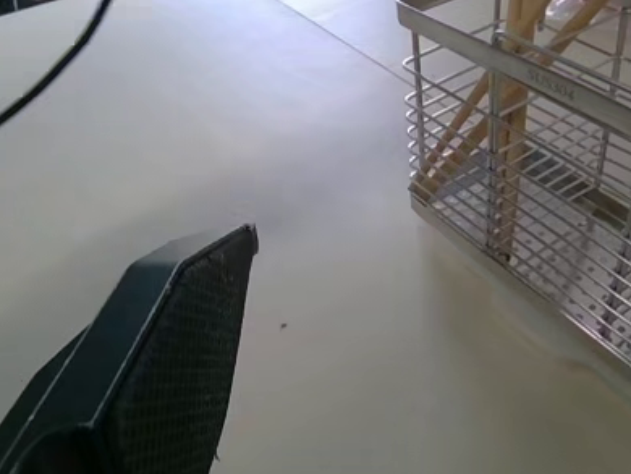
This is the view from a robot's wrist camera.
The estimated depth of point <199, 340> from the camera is 8 cm.
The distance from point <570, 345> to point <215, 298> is 25 cm.
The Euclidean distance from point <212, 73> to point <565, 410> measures 39 cm.
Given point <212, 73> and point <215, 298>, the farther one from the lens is point <212, 73>.
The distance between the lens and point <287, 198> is 40 cm.
